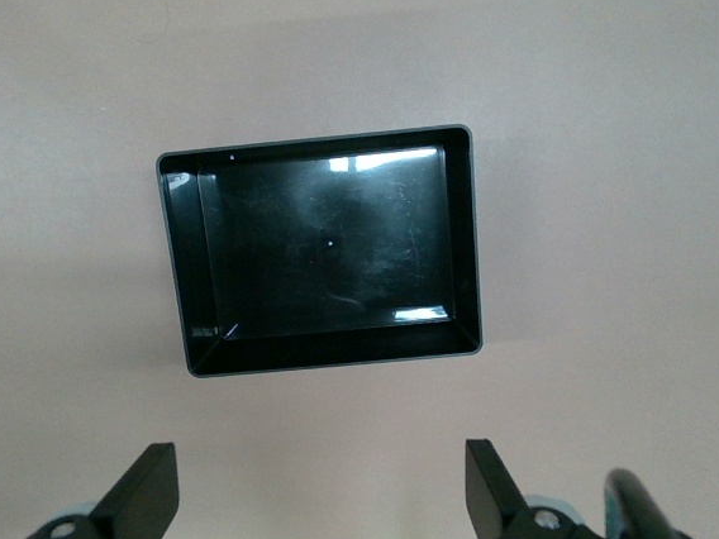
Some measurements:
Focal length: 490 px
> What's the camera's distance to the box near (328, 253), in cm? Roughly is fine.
The depth is 61 cm.
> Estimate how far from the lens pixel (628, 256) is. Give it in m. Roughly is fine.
Roughly 0.61 m.
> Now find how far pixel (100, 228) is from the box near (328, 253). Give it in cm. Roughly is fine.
Approximately 29 cm.
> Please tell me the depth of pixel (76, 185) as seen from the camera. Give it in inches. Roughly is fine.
It's roughly 24 in from the lens.
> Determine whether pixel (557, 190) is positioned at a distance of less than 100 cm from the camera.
Yes
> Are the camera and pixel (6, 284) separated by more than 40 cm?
Yes
